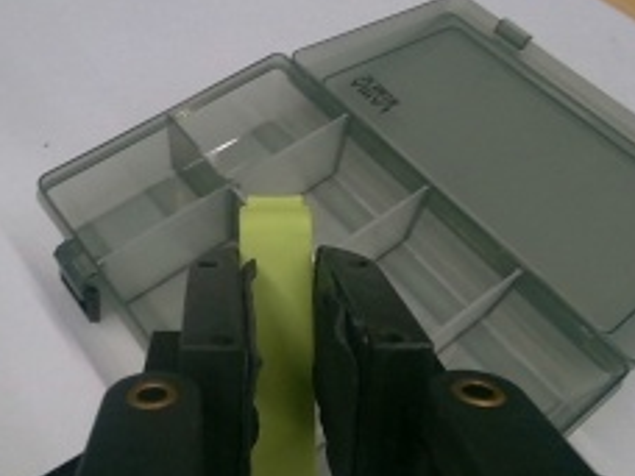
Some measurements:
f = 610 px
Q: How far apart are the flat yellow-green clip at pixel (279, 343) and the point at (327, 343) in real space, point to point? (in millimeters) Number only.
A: 9
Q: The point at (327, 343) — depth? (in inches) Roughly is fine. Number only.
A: 3
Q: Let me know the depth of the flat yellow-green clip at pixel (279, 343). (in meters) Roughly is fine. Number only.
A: 0.09
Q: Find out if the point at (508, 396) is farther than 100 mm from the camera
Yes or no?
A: No.
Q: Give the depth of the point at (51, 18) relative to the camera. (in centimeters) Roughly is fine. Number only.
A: 34
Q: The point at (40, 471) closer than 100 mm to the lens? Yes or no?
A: No.
